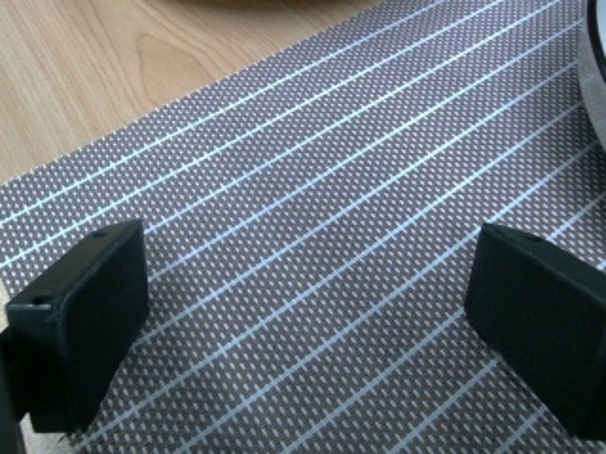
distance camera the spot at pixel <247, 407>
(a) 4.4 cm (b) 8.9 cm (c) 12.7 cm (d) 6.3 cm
b
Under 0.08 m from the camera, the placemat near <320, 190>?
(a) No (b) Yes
a
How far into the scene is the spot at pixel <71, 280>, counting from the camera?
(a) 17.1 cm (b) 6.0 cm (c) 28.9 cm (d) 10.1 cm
b
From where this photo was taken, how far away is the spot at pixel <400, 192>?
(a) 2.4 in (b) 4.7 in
b
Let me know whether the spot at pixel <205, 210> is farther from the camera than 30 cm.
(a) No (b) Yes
a
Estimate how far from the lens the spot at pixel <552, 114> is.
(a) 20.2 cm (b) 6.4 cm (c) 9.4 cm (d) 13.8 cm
d
